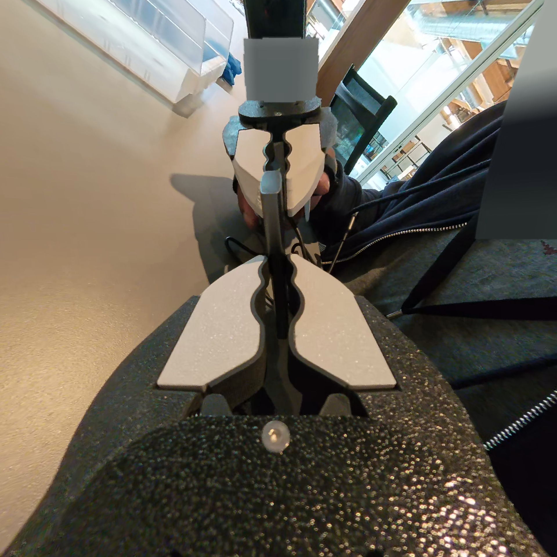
Input: Give the depth of the spot at pixel (389, 65) relative to the camera. [centimetres] No need to be exact.
Output: From the lens, the spot at pixel (389, 65) is about 356 centimetres away.
Input: Range to the spot at pixel (112, 295)? [centimetres] No need to be exact.
Output: Relative to the camera, the spot at pixel (112, 295) sits at a depth of 14 centimetres.
Input: Which sits further from the lens, the spot at pixel (424, 11) or the spot at pixel (117, 333)?
Output: Between the spot at pixel (117, 333) and the spot at pixel (424, 11), the greater distance from the camera belongs to the spot at pixel (424, 11).
Input: Find the depth of the spot at pixel (307, 414). [centimetres] No need to be exact.
Output: From where the picture was taken, the spot at pixel (307, 414) is about 18 centimetres away.
